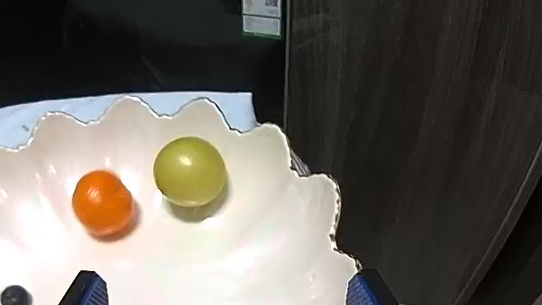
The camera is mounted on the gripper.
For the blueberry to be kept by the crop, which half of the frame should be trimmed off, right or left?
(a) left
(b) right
(b) right
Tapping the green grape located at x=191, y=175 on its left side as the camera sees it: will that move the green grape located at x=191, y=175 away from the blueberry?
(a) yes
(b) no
(a) yes
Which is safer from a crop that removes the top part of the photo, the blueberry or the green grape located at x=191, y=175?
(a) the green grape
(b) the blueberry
(b) the blueberry
